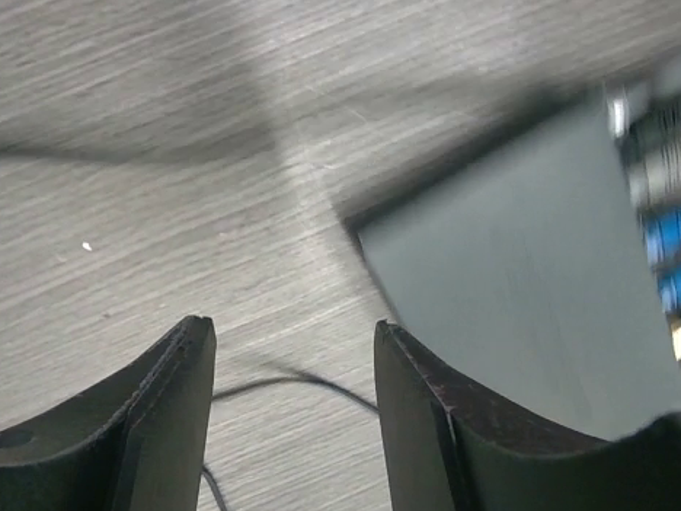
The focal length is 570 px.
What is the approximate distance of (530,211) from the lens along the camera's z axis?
214 millimetres

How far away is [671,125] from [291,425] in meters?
0.20

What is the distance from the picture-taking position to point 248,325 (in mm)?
232

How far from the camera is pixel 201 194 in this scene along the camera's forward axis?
0.678 ft

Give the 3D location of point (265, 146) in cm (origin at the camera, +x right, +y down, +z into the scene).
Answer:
(-2.7, -3.9, 20.6)

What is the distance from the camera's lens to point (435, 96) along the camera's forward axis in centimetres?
21.4

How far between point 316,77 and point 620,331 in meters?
0.16

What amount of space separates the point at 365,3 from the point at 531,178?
0.08 meters

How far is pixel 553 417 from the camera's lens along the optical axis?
0.26m

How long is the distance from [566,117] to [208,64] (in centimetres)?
12.5

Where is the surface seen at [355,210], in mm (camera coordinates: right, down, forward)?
(6, -18, 223)

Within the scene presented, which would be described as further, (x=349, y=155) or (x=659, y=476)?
(x=349, y=155)

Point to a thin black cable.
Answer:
(296,377)

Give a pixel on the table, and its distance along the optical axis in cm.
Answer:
[57,82], 18.1 cm

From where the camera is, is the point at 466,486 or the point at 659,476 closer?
the point at 659,476

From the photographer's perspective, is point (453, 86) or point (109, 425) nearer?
point (109, 425)

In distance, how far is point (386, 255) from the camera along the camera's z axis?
8.16 inches

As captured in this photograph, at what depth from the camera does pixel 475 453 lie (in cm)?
6.6

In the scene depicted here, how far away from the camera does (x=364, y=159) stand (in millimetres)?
216
